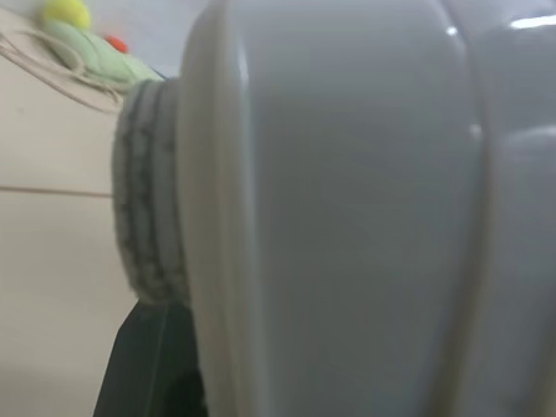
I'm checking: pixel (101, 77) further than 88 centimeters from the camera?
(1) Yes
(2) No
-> 2
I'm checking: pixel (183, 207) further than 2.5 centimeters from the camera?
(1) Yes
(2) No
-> 1
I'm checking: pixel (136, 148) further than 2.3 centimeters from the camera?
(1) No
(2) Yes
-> 2
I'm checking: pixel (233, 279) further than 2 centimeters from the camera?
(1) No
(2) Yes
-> 2
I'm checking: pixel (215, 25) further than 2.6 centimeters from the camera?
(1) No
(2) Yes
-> 2
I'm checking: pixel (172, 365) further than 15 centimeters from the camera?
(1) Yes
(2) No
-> 2
